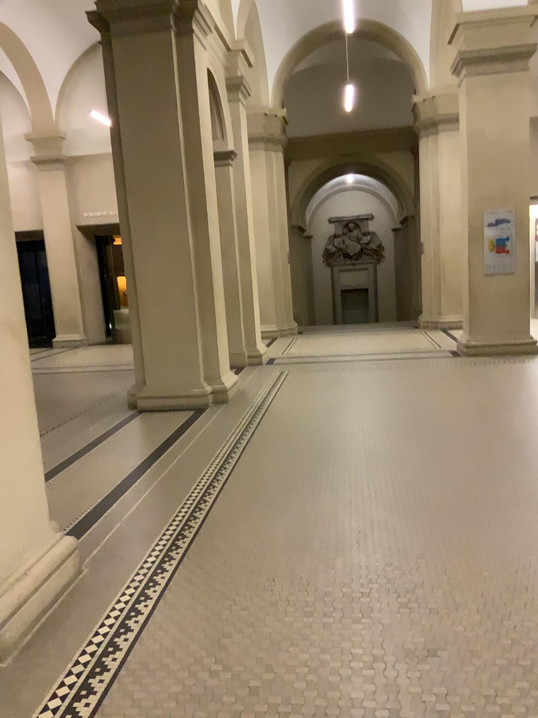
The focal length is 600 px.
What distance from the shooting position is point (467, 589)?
2602 millimetres

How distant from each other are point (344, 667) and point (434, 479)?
1.94 m

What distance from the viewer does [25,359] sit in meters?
2.74

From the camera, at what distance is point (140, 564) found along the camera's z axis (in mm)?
3018

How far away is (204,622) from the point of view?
2477mm

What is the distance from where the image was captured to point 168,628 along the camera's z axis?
8.06 feet

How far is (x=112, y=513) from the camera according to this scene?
365cm

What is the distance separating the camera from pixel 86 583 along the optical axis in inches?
113

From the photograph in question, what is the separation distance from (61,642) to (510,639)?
175cm

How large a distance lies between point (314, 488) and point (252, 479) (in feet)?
1.52

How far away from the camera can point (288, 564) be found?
293 centimetres

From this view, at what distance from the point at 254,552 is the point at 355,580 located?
57 cm

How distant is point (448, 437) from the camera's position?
473 cm

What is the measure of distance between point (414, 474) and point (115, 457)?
2.33m

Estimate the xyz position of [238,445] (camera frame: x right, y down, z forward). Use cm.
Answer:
(-24, 77, 485)

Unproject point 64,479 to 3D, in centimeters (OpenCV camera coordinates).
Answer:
(-147, 93, 431)

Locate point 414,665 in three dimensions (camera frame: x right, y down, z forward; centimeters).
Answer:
(53, 113, 215)
